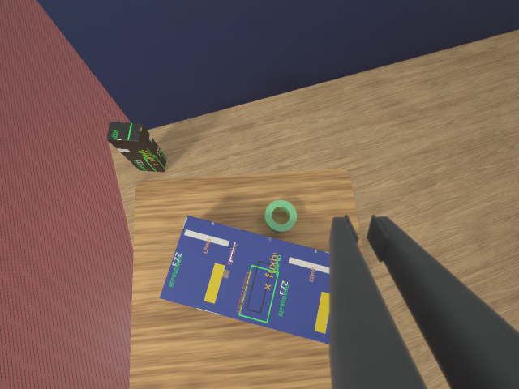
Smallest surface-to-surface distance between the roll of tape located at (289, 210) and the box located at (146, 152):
20.1cm
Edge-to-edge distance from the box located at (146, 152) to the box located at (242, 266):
11.2cm
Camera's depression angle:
74°
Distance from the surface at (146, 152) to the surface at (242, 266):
22.8cm
